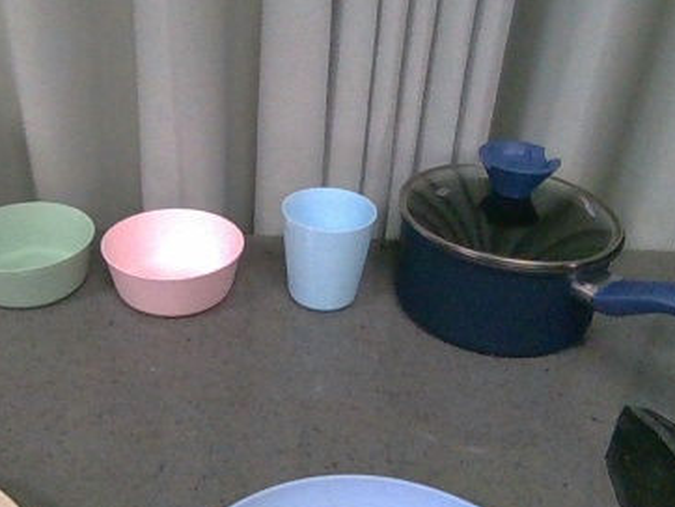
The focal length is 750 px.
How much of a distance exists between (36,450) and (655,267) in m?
0.55

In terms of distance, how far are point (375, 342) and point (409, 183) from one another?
13.6cm

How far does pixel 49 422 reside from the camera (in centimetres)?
46.4

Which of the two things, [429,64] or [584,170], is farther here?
[584,170]

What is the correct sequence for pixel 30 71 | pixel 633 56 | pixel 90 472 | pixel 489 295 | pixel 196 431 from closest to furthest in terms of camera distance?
1. pixel 90 472
2. pixel 196 431
3. pixel 489 295
4. pixel 30 71
5. pixel 633 56

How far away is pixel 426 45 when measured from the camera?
1.996 feet

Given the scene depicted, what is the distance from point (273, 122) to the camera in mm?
636

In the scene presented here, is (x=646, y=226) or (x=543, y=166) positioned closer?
(x=543, y=166)

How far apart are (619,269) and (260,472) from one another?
407mm

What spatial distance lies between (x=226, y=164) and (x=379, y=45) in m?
0.17

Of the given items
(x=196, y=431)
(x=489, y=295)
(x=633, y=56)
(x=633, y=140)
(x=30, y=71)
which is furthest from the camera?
(x=633, y=140)

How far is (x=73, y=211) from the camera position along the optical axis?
0.64 meters

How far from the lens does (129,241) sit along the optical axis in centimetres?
61.9

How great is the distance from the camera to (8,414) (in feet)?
1.53

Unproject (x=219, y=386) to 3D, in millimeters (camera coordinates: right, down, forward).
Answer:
(-83, 93, 512)

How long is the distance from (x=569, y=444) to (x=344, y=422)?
0.475ft

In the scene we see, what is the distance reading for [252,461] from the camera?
456mm

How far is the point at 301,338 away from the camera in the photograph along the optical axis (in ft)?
1.87

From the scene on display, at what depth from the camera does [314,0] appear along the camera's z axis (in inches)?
22.69

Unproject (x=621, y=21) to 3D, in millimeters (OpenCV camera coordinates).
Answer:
(221, -182, 617)

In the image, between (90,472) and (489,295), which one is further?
(489,295)

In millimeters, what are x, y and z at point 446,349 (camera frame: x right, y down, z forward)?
(80, 72, 573)
